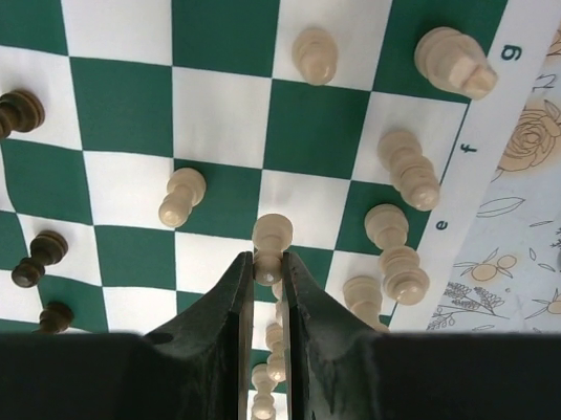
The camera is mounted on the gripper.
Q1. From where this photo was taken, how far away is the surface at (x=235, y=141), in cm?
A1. approximately 16 cm

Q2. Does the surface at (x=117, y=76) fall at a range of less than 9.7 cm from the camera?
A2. nope

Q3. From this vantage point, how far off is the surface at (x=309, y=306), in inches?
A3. approximately 4 in

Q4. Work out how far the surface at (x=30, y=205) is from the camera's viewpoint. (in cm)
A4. approximately 18 cm

